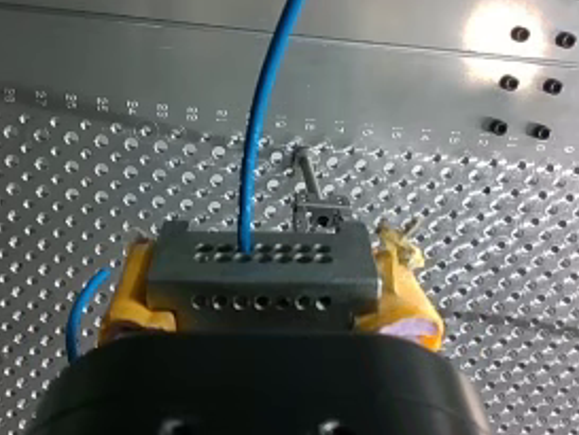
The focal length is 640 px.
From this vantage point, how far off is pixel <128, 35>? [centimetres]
41.4 centimetres, roughly.
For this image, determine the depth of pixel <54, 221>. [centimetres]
Around 45.3 centimetres.
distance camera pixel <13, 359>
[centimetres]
Its depth is about 48.9 centimetres.
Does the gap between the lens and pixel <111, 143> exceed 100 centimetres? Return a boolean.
False
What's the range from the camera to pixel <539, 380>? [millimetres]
The camera is 520 millimetres from pixel <539, 380>.
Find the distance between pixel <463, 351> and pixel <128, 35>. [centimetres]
That's roughly 34.3 centimetres.
